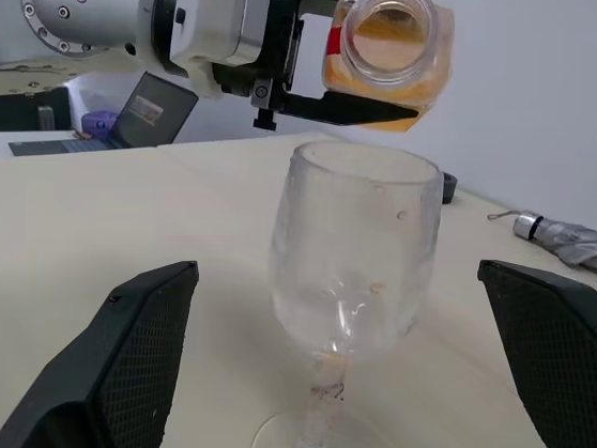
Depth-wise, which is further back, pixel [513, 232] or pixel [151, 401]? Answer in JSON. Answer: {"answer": "pixel [513, 232]"}
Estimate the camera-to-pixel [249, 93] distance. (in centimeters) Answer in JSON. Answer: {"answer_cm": 23.0}
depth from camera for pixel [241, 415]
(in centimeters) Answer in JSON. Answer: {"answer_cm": 25.5}
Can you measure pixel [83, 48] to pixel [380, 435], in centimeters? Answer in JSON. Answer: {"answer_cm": 28.6}
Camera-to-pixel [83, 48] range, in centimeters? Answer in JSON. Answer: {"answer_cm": 23.4}
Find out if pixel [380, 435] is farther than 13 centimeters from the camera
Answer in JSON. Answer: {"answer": true}
